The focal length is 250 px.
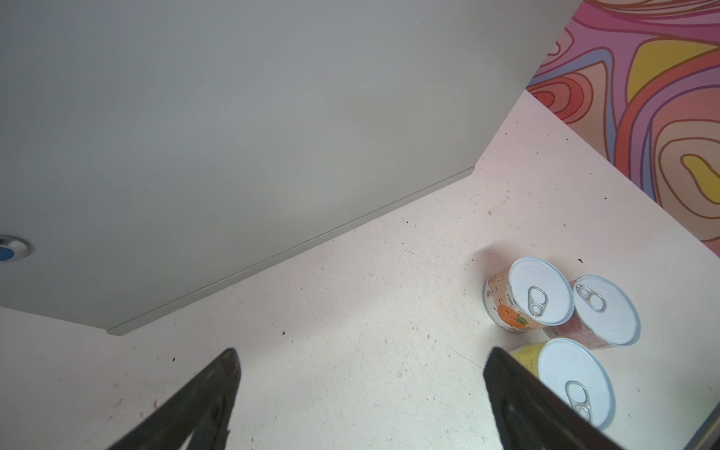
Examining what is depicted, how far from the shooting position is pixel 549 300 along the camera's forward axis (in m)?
0.286

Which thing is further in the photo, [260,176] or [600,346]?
[600,346]

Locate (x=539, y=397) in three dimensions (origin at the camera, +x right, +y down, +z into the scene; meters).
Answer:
(0.048, 0.045, 0.069)

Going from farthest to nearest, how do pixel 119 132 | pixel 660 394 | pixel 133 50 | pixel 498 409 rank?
pixel 660 394, pixel 119 132, pixel 133 50, pixel 498 409

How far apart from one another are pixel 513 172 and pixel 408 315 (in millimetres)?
325

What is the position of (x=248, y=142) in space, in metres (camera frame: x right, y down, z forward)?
(-0.080, -0.051, 0.177)

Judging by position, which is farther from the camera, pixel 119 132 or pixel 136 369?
pixel 136 369

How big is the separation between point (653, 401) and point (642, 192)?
0.349 meters

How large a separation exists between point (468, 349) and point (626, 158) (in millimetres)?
547

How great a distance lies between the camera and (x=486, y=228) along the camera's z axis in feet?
1.304

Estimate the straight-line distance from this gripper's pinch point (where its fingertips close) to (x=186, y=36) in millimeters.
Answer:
156

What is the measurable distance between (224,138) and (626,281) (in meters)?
0.548

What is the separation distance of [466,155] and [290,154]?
0.921ft

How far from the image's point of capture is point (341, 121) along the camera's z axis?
204mm

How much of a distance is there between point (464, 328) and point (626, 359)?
0.212m

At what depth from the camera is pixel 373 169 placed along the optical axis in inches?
11.07

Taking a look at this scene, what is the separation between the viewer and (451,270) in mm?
358

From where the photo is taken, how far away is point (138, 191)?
0.540 ft

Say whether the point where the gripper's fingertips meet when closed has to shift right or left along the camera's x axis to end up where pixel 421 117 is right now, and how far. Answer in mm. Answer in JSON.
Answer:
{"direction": "right", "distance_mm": 60}

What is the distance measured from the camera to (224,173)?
0.186m

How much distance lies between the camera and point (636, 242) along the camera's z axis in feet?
1.356

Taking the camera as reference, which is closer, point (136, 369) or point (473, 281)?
point (136, 369)

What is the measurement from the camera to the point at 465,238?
38.6 cm

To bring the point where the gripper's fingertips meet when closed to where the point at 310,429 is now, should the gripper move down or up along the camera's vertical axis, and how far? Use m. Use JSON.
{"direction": "down", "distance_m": 0.150}

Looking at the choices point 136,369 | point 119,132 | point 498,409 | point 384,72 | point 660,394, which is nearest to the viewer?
point 498,409

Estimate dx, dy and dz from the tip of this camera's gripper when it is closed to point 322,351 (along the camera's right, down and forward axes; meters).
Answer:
(-0.046, 0.091, 0.199)

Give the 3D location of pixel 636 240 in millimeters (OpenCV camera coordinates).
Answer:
(452, 31, 415)
